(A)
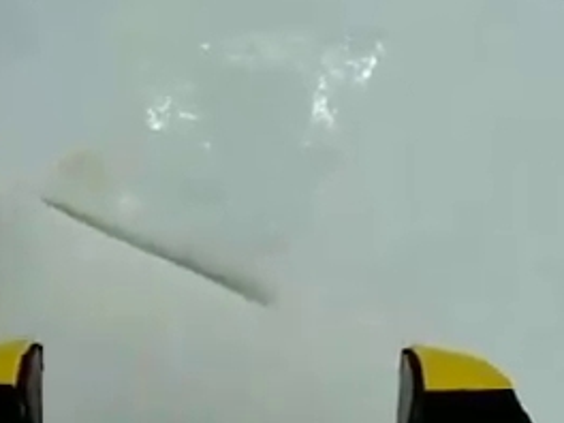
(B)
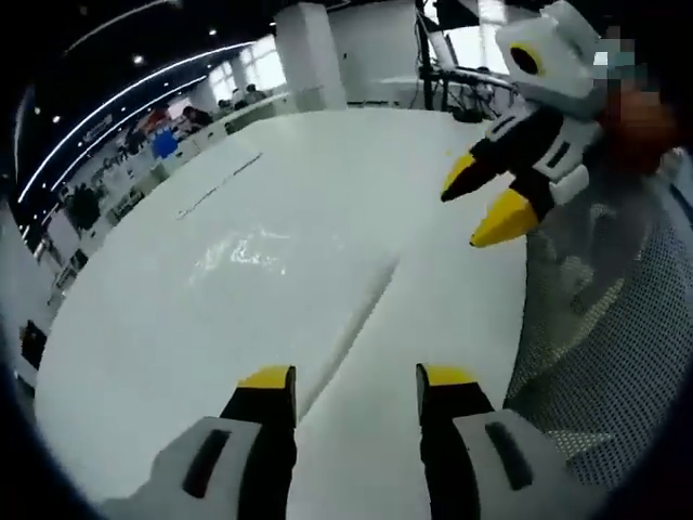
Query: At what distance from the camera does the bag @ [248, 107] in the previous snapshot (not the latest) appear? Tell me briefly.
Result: 31.6cm from the camera.
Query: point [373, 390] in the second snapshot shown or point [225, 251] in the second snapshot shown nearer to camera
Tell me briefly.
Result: Point [373, 390] in the second snapshot shown, by the look of it.
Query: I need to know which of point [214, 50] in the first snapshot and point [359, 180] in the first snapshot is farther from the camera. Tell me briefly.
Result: Point [214, 50] in the first snapshot sits farther back.
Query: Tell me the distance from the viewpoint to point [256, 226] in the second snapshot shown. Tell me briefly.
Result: 30.6cm or so.
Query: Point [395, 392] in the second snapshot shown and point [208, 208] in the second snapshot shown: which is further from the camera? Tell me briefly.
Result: It would be point [208, 208] in the second snapshot shown.
